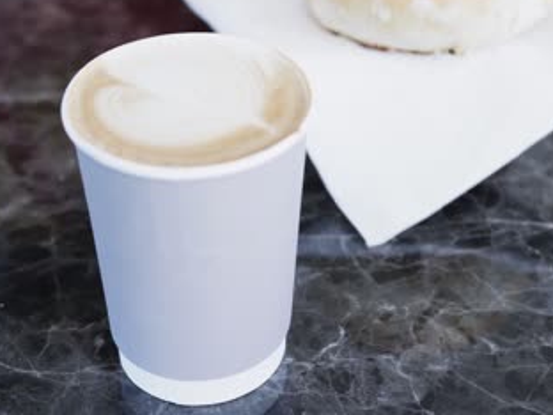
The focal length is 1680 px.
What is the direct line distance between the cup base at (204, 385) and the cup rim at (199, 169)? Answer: Best guess: 106mm.
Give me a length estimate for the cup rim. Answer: It comes to about 80mm.
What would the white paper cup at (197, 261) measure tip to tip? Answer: It comes to about 127mm.
